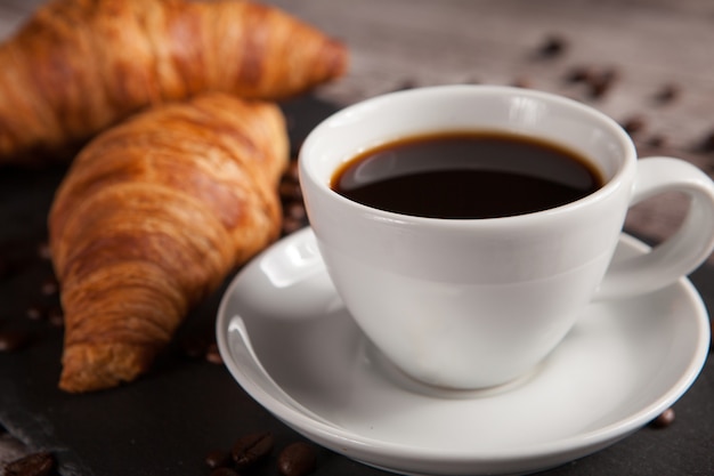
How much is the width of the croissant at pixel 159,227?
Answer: 60 millimeters.
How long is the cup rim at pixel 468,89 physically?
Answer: 86 millimeters.
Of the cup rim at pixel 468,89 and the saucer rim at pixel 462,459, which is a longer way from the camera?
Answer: The cup rim.
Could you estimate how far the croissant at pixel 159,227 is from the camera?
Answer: 427 millimeters.
